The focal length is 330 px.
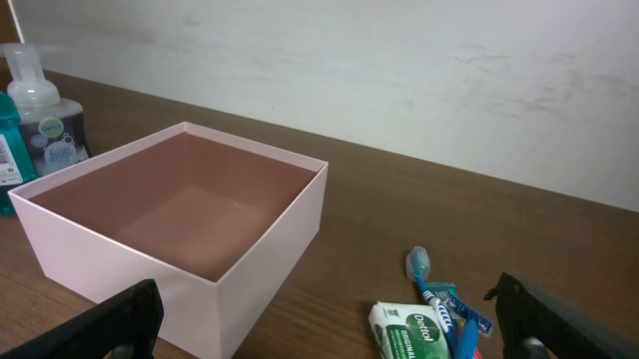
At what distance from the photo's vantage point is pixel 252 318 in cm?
26.2

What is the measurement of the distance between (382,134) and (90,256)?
1.626ft

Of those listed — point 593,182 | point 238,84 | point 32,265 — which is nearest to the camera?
point 32,265

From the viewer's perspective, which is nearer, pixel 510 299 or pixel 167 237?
pixel 510 299

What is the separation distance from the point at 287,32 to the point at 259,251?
0.474 m

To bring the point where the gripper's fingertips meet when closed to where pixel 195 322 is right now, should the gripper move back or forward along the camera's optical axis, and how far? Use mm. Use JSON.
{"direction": "forward", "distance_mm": 121}

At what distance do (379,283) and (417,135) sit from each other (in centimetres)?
34.5

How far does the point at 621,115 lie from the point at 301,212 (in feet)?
1.676

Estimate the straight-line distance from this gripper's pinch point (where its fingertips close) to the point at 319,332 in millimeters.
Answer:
199

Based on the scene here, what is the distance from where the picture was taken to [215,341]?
0.716ft

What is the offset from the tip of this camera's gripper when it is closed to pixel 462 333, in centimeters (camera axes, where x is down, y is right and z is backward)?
(8.2, 11.0, -14.7)

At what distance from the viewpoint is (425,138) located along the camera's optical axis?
588 mm

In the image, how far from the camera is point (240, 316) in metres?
0.236

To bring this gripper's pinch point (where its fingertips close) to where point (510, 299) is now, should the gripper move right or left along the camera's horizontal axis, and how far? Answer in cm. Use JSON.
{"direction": "right", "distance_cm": 5.3}

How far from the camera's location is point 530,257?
0.389 metres

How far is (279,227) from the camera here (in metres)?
0.258

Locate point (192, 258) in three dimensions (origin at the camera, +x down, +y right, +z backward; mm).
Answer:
(82, -126, -327)

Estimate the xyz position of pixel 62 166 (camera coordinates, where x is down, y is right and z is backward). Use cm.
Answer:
(-1.5, -30.8, -38.9)

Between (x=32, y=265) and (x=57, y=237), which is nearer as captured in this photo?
(x=57, y=237)

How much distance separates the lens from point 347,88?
59.4 cm

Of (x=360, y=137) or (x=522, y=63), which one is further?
(x=360, y=137)

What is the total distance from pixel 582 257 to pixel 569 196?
0.184m

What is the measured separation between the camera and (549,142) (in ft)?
1.713

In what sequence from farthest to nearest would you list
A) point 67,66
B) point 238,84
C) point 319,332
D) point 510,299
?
point 67,66 > point 238,84 > point 319,332 > point 510,299

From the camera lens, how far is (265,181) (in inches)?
15.19

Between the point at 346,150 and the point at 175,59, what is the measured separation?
422 mm

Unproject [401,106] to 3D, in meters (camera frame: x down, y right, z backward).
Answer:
(-0.128, 0.152, -0.576)
